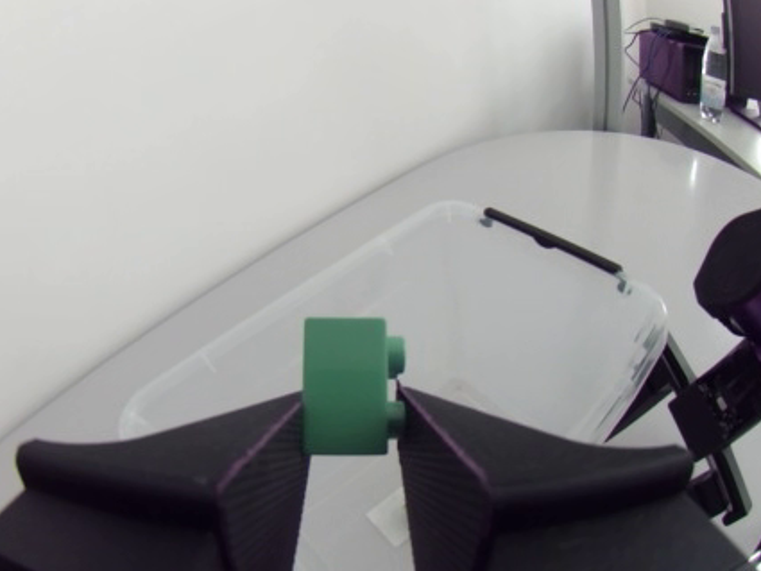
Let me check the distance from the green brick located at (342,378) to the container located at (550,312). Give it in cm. 21.3 cm
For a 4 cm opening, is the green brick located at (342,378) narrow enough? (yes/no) yes
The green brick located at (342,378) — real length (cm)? 3.4 cm
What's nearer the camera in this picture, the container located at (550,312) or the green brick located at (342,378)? the green brick
